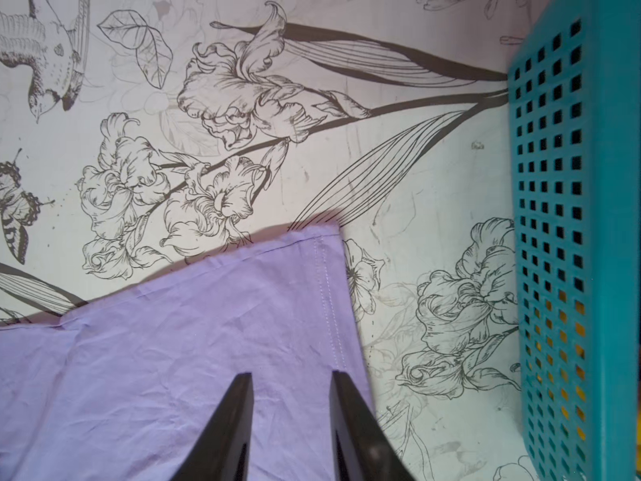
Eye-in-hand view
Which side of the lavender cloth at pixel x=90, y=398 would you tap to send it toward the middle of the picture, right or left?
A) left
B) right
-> A
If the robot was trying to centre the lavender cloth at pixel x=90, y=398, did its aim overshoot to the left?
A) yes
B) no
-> B
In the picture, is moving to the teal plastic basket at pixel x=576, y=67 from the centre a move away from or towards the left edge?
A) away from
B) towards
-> A
